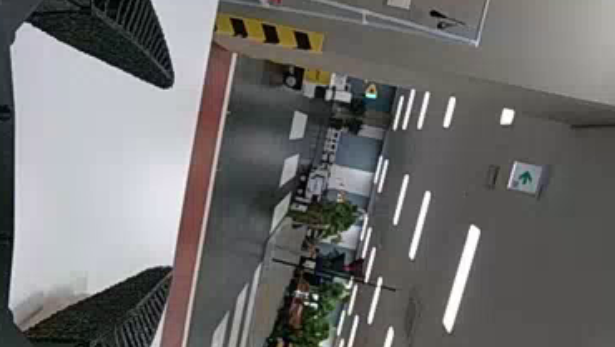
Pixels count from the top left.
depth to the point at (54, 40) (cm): 30.2
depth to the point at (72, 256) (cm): 37.7
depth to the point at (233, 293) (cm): 498.3
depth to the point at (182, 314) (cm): 321.7
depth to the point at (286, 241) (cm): 840.0
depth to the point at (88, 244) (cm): 40.0
